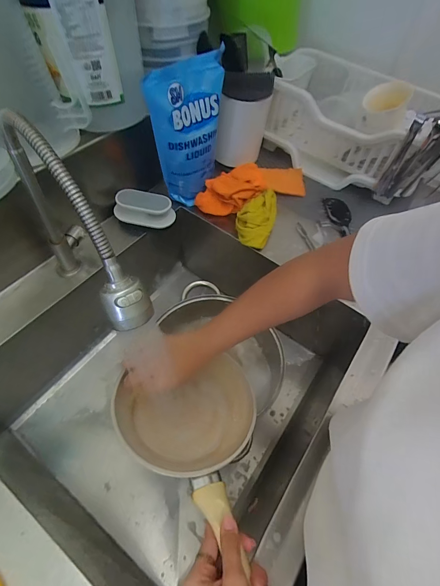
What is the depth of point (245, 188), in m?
0.623
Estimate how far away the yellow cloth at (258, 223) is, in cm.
61.9
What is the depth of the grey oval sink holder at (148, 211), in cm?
57.9
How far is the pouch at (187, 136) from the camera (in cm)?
54.3
